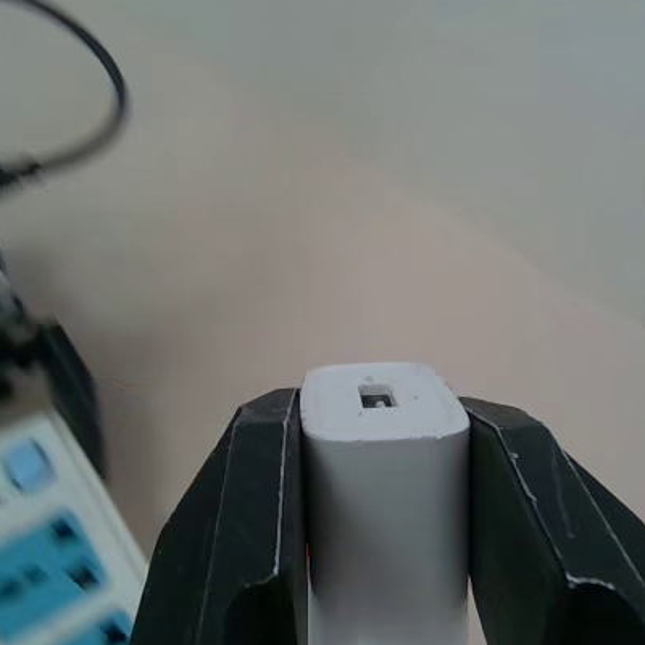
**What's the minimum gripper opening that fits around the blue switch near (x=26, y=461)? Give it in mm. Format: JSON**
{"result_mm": 15}

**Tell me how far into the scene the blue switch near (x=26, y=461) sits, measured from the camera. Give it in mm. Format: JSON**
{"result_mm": 234}

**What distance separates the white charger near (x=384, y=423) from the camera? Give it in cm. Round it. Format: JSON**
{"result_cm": 8}

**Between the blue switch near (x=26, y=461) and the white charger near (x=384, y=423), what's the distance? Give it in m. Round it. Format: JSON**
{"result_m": 0.20}

